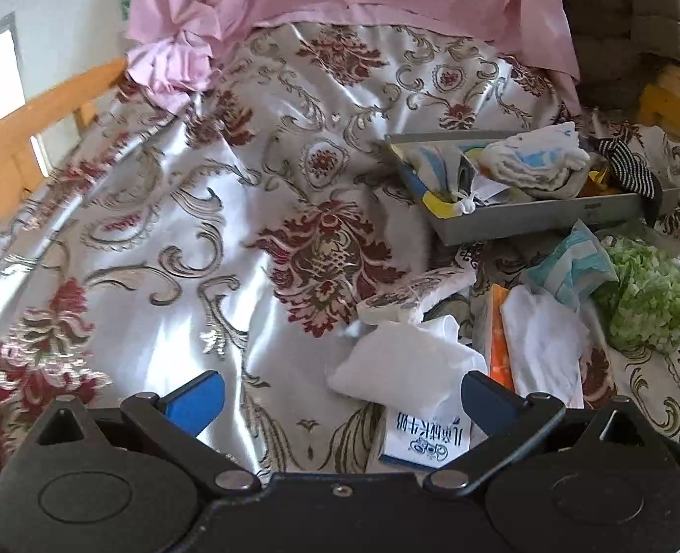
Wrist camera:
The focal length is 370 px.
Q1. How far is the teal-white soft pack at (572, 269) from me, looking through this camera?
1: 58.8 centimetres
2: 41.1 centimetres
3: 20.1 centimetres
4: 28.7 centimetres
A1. 4

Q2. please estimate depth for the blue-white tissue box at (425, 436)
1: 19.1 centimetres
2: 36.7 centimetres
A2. 1

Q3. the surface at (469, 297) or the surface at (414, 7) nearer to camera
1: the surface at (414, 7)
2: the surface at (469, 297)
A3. 2

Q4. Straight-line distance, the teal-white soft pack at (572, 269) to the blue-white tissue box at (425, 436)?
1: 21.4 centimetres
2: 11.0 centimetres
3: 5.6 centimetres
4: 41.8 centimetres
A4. 1

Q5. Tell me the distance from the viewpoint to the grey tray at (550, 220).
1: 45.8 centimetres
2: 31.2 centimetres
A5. 2

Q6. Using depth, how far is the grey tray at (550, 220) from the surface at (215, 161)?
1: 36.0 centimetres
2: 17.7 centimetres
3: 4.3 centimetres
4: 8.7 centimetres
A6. 1

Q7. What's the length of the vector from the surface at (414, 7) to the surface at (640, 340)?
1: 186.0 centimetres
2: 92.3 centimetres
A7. 2

